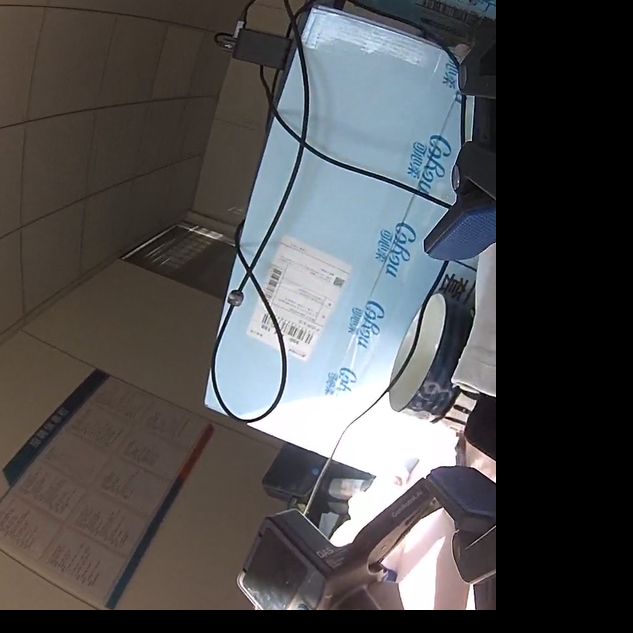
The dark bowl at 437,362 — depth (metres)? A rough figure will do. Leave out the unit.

0.3

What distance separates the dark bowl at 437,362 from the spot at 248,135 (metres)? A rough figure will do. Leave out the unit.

4.1

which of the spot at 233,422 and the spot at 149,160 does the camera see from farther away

spot at 149,160

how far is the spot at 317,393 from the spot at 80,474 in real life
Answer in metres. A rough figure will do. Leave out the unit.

1.8

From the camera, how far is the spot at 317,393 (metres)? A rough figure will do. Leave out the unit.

0.5

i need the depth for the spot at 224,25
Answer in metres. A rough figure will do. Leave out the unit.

3.4

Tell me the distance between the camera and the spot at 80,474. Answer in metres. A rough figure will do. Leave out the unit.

1.9

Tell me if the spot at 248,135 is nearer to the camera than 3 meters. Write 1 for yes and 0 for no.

0

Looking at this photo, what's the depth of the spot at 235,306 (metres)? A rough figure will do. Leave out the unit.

0.4

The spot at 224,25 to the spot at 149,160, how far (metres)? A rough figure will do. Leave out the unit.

1.3

